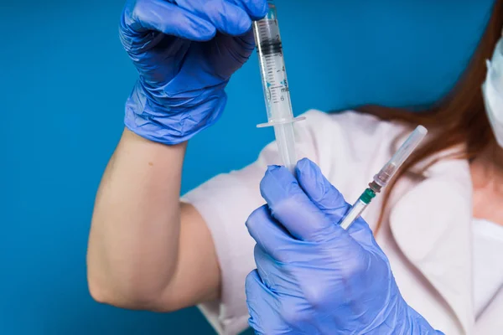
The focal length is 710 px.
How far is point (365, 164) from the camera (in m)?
0.63
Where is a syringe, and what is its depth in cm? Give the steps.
Pixel: (384, 176)
Edges: (342, 227), (424, 127)
Span in pixels = sqrt((424 - 342)^2 + (227 - 127)^2) = 129 px
Physical span: about 8.5 cm
Depth = focal length * physical span / span in pixels = 710 * 8.5 / 129 = 46.8 cm
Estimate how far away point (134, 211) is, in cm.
51.4
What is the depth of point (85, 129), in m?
0.69
